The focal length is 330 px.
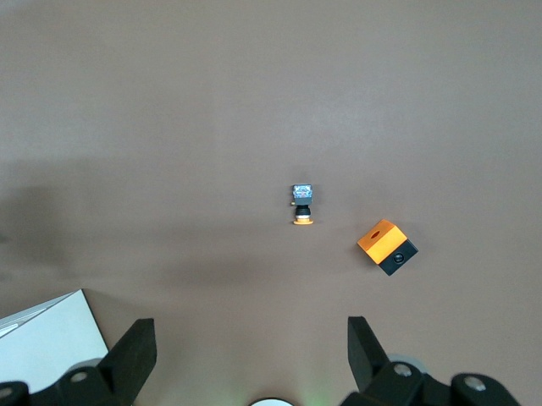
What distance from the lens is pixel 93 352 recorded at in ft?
2.148

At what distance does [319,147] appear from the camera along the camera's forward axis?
63.7cm

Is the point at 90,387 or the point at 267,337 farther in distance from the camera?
the point at 267,337

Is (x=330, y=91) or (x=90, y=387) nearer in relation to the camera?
(x=90, y=387)

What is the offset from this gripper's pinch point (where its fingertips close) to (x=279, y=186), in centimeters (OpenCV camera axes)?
(2.3, -9.5, 48.5)

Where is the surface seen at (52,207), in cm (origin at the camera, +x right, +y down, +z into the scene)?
(-45.1, 0.7, 66.6)

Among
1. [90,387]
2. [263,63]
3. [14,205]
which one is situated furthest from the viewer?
[14,205]

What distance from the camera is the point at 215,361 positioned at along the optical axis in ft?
2.307

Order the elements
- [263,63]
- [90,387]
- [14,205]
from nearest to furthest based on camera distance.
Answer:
[90,387]
[263,63]
[14,205]

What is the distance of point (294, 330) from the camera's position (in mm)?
689

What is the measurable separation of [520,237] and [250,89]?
610mm

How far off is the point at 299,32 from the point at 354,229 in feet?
1.287

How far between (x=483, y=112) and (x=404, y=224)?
259mm

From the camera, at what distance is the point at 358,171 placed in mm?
641

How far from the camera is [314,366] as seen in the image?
70.0 cm

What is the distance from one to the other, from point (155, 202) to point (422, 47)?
59.4 centimetres

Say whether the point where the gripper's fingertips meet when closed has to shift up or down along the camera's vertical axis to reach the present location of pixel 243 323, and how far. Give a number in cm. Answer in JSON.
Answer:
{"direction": "down", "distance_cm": 19.2}

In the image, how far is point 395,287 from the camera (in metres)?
0.671

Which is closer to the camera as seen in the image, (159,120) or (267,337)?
(159,120)

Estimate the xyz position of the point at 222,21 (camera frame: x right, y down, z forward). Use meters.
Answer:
(-0.095, -0.343, 0.610)

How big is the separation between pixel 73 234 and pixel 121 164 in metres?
0.182

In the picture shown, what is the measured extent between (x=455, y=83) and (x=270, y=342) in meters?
0.633

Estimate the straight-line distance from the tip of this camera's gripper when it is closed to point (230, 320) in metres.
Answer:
0.563

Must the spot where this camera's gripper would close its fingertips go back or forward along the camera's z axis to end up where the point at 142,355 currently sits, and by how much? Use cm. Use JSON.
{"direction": "back", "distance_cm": 2.8}

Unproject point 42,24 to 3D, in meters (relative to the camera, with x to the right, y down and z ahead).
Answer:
(-0.440, -0.343, 0.620)

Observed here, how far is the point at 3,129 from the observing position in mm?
648

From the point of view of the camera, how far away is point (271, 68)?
0.619m
